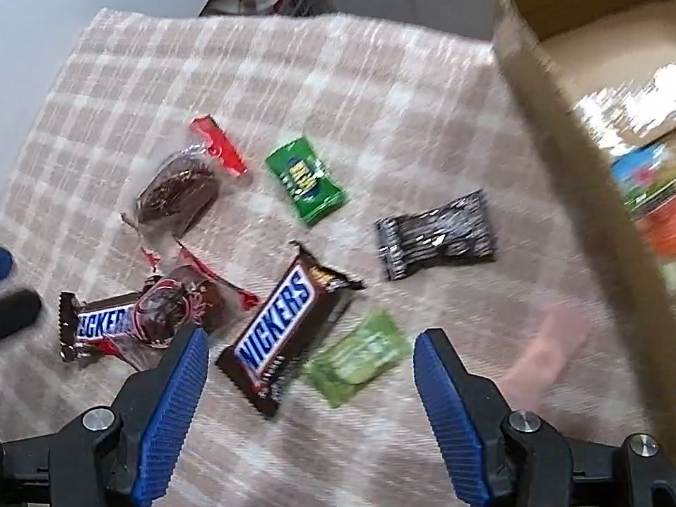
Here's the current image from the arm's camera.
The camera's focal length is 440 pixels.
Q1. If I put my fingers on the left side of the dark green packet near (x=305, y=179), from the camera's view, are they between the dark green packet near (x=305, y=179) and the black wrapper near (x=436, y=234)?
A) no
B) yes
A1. A) no

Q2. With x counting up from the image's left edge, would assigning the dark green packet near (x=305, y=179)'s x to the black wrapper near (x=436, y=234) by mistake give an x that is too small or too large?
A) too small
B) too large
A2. A) too small

